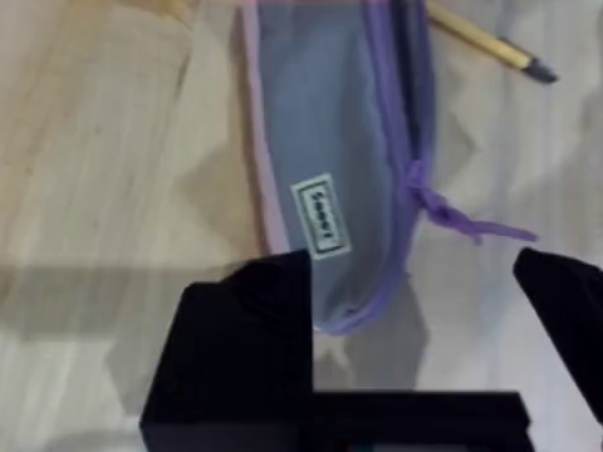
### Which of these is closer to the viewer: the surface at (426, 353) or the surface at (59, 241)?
The surface at (59, 241).

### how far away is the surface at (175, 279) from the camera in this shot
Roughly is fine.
Estimated at 25 centimeters.

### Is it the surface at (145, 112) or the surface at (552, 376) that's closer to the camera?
Closer: the surface at (145, 112)

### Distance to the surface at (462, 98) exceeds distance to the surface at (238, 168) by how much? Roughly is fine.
Roughly 8 centimeters farther from the camera.

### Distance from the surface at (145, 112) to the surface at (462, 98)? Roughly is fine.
Close to 23 centimeters.

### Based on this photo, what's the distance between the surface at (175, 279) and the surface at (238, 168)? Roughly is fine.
Around 7 centimeters, point to point.

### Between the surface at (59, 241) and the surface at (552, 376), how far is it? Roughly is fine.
34 centimeters or so.

